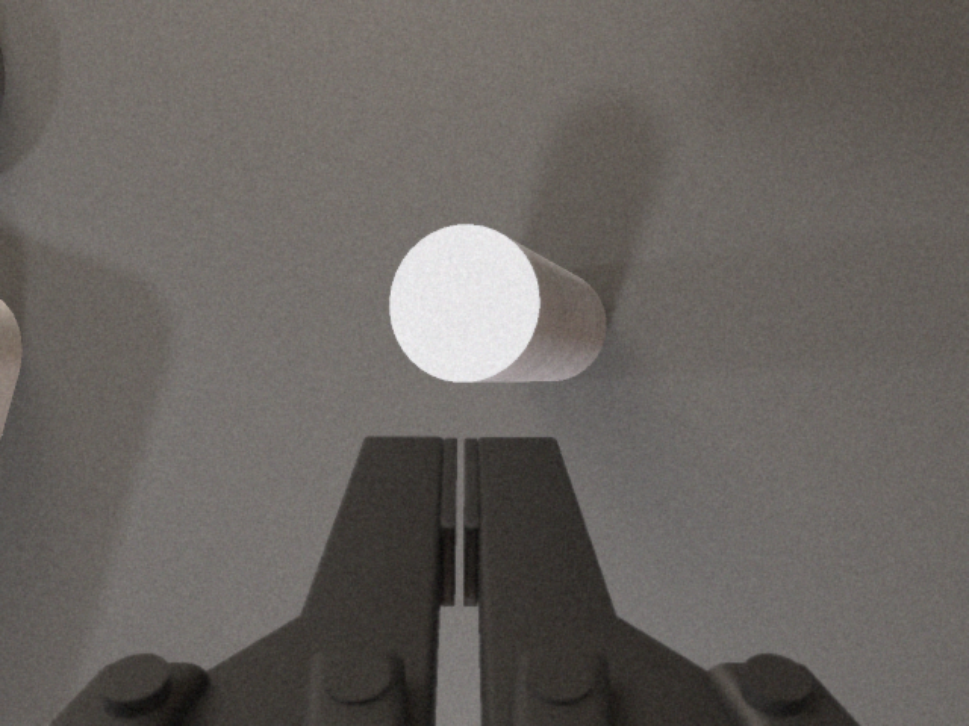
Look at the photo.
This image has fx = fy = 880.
What's the distance to the cylinder from the camera position (centimetres)? Leave out the unit. 16.2
I'm trying to aim at the spot at pixel <688, 608> — tell me the sideways and up/down shift. Give it in centimetres. 5.6 right, then 9.2 down
How much left-right adjustment before the fingers are lined up with the cylinder (centimetres)? 0.6 right
Estimate the left/right move needed to align the gripper with the spot at pixel <18, 218>. Give it in centimetres. 14.5 left
Should the end effector go left or right so it's aligned with the spot at pixel <76, 176>? left
Along the direction of approach, how far does the spot at pixel <76, 176> lie ahead of the tips (centimetres)? Leave out the unit. 19.6
How far should I advance the hand so its fingertips are level with the spot at pixel <18, 218> (centimetres)? Leave out the unit. 19.7
